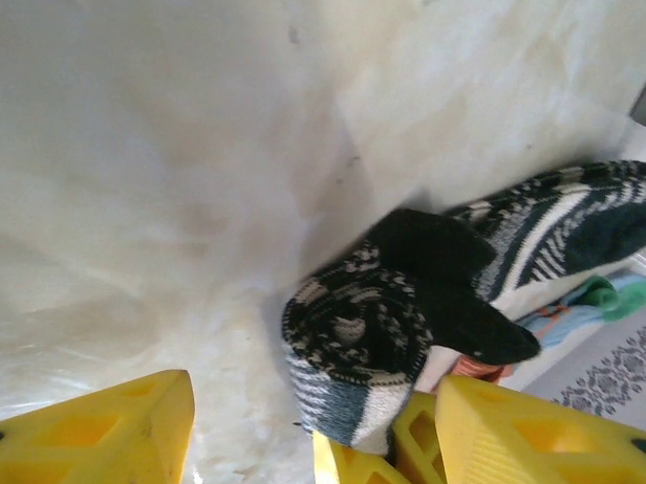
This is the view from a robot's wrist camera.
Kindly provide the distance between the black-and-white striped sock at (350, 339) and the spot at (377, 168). 1.8 in
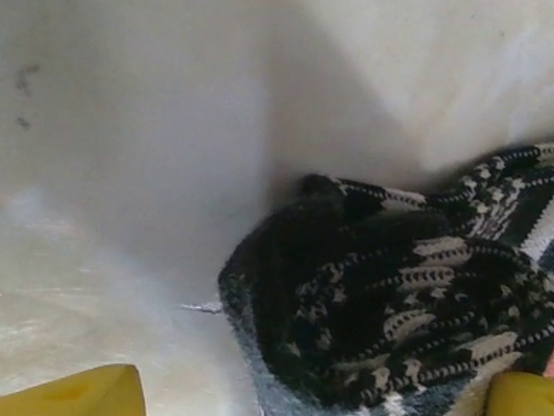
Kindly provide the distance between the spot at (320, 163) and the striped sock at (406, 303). 1.1 in
